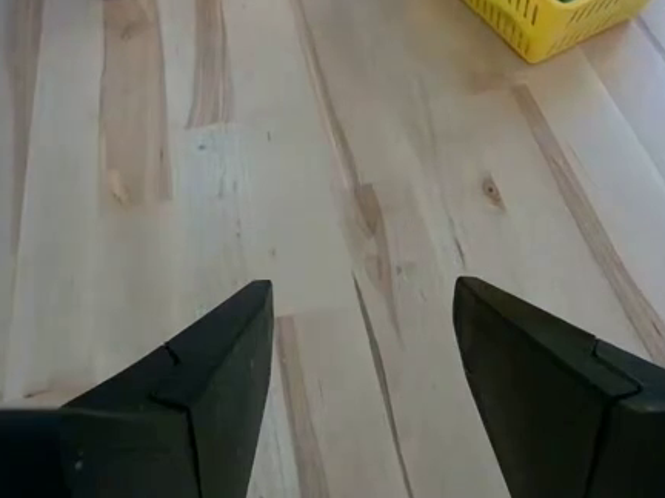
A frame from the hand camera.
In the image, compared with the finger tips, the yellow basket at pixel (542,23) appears higher.
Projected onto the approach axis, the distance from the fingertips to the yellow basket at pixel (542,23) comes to 21.6 cm.
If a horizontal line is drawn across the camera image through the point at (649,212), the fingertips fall below it.
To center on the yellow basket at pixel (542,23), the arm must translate right.
